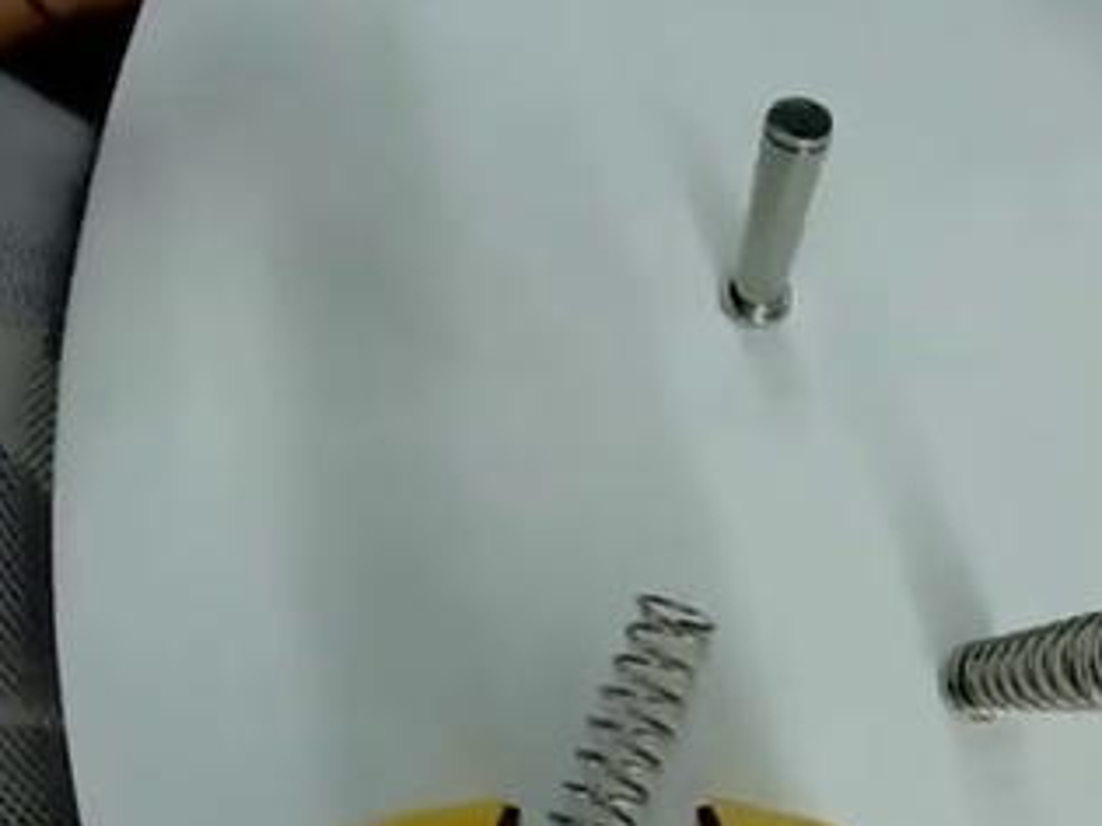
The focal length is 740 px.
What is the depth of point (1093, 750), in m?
0.124
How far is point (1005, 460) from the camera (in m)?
0.146
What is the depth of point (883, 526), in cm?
14.4
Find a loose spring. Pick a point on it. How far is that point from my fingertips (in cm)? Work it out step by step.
Where the fingertips would meet: pixel (604, 821), depth ≈ 12.5 cm
Loose spring: pixel (624, 736), depth ≈ 13.3 cm
Ahead = object depth − fingertip depth = 13.3 − 12.5 = 0.8 cm
Right of the fingertips ≈ 0.4 cm
Down from the fingertips ≈ -1.4 cm
Distance = √(ahead² + right² + down²) = √(0.8² + 0.4² + (-1.4)²) = 1.7 cm
